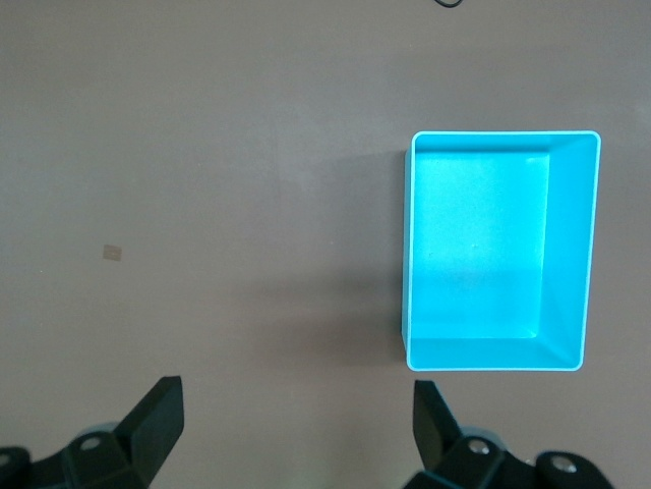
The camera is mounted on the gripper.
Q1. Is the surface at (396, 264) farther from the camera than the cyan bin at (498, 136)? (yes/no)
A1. Yes

